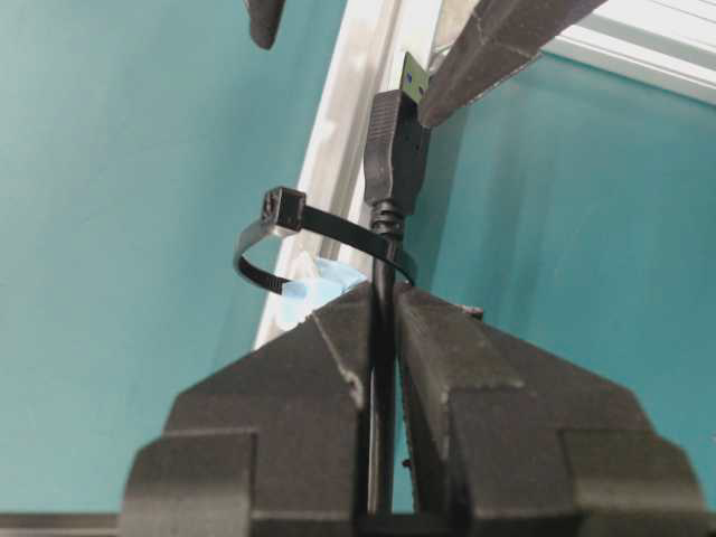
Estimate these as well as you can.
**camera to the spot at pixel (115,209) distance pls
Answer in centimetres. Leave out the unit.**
22.8

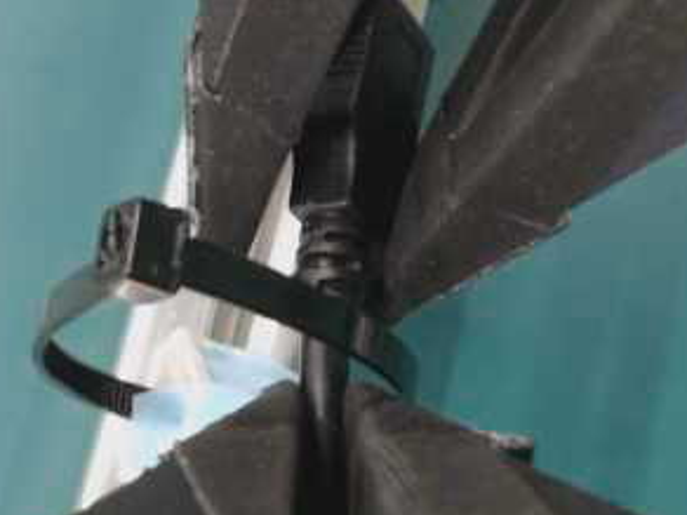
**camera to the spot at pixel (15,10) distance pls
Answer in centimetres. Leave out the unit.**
24.7

